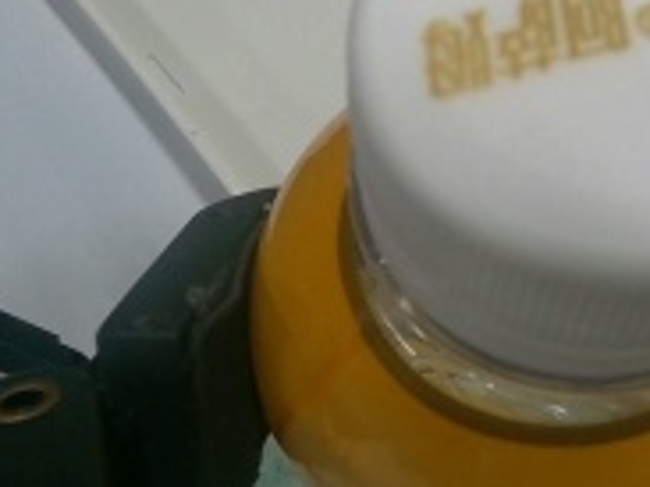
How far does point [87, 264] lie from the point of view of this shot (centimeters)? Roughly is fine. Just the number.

37

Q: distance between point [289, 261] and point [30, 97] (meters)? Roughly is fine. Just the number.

0.38

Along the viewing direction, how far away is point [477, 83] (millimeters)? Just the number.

46

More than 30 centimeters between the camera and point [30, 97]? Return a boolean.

True

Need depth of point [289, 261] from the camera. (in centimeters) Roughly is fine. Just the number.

8

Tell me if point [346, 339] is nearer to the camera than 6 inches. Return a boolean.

True

